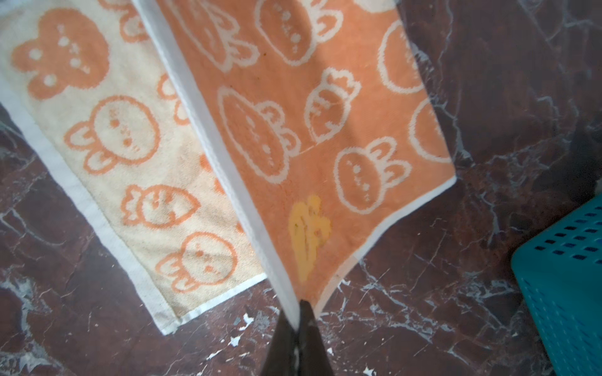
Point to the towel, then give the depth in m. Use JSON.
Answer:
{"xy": [293, 113], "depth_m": 0.147}

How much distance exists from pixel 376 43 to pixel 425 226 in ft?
0.51

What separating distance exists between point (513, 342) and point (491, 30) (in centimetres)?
29.6

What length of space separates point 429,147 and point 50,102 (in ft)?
0.94

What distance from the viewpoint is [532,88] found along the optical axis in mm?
188

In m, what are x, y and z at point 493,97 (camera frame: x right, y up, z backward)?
(0.176, 0.075, -0.186)

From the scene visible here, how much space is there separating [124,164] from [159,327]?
138 millimetres

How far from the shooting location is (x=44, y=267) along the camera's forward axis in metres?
0.17

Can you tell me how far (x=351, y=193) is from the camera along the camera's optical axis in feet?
0.53

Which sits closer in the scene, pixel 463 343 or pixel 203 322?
pixel 203 322

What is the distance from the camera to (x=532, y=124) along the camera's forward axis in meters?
0.19

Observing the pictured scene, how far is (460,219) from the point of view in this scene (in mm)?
202

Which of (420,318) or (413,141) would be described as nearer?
(413,141)

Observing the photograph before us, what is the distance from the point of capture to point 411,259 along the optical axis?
204 millimetres

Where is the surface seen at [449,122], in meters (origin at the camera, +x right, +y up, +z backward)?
(0.137, 0.054, -0.186)

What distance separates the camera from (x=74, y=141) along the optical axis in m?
0.16

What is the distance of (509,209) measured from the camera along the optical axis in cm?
20.5

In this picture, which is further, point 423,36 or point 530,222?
point 530,222
